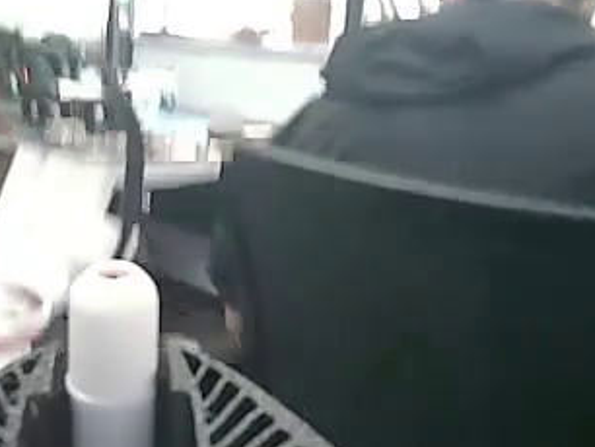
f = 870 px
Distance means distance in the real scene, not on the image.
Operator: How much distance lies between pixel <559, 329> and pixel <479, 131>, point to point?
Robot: approx 16.3 centimeters
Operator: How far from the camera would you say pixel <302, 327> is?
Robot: Around 75.4 centimeters.
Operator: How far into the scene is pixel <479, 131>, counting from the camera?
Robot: 70.5 centimeters from the camera.
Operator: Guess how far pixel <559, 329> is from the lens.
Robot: Roughly 65.1 centimeters from the viewpoint.
